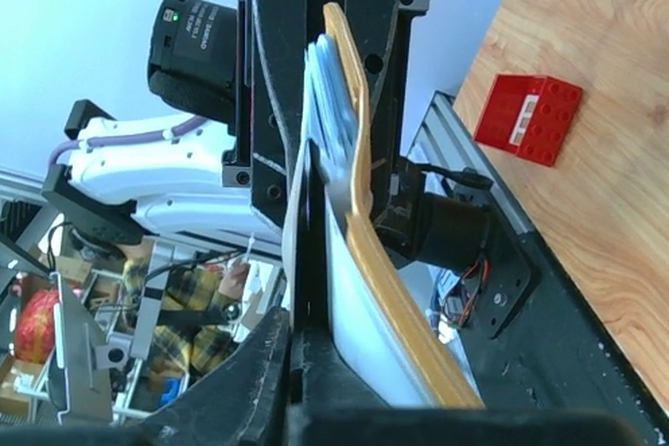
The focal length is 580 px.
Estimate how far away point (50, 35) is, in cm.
70.6
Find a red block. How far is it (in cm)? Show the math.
Location: (531, 104)
Endpoints: (514, 153), (542, 76)
Size in the image = √((542 − 514)² + (153 − 76)²) = 82 px
Physical size ≈ 6.3 cm
Depth = focal length × physical size ÷ size in the image = 580 × 6.3 ÷ 82 = 44.6 cm
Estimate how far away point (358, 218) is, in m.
0.11
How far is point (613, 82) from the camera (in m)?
0.41
